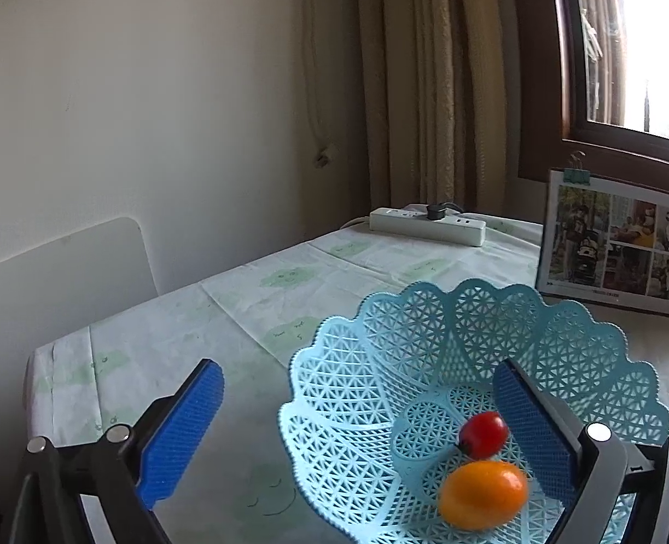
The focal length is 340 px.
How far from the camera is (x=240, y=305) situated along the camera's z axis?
0.35 metres

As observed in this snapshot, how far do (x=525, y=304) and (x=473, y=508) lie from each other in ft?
0.54

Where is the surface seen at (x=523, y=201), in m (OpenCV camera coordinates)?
(0.487, -0.183, 0.763)

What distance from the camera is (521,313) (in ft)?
0.74

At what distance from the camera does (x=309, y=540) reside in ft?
0.42

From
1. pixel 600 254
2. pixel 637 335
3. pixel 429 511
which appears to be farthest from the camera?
pixel 600 254

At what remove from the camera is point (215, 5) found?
523 mm

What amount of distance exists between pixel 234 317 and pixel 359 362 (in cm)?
16.4

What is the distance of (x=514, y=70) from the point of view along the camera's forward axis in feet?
2.09

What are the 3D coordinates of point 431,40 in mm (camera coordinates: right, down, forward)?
(214, -533, 620)

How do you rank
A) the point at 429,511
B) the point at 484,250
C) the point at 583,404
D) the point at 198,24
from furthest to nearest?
the point at 198,24 → the point at 484,250 → the point at 583,404 → the point at 429,511

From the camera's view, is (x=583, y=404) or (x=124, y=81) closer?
(x=583, y=404)

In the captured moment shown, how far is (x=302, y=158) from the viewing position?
0.79 metres

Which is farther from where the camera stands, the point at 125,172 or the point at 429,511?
the point at 125,172

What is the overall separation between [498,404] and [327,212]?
80.9cm

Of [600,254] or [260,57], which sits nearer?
[600,254]

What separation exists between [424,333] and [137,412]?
23.0cm

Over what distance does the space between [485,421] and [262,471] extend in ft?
0.43

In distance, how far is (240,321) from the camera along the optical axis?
324 mm

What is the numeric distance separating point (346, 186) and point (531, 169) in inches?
19.46

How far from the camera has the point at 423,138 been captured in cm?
75.1

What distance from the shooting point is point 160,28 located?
0.48 meters

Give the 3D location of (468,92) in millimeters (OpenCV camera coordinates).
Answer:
(306, -418, 658)
